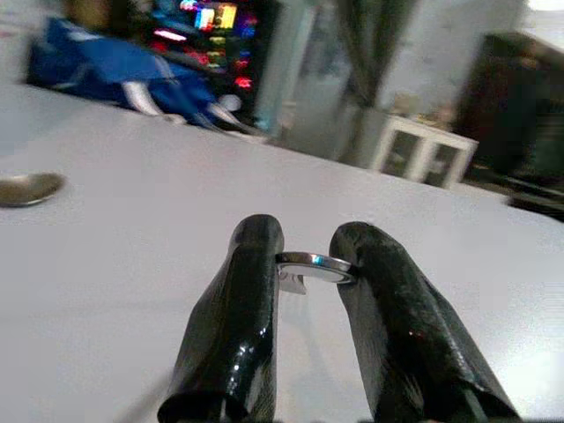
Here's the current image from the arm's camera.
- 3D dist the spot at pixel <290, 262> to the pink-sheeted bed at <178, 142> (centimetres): No pink-sheeted bed in view
- depth reading for the round metal disc (centimetres): 8.3
